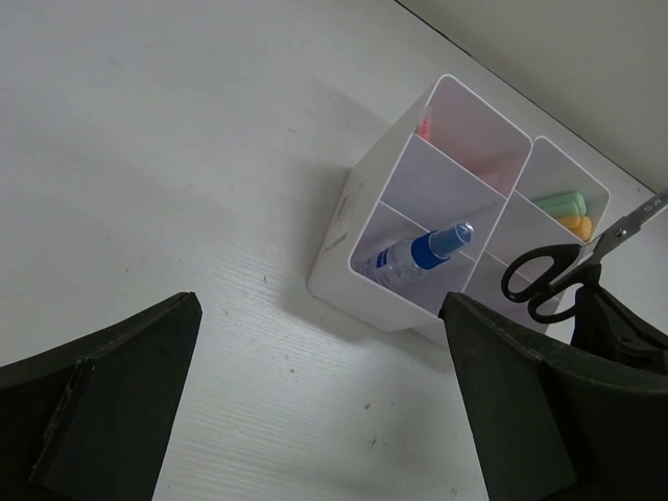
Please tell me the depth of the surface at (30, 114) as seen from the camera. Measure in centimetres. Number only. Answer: 27.6
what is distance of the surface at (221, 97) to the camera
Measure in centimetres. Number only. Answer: 35.2
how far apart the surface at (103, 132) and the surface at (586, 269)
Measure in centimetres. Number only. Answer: 36.1
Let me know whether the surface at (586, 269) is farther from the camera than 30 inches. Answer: No.
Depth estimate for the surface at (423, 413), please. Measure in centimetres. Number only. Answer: 35.1
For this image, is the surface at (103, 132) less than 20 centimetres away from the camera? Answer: No.
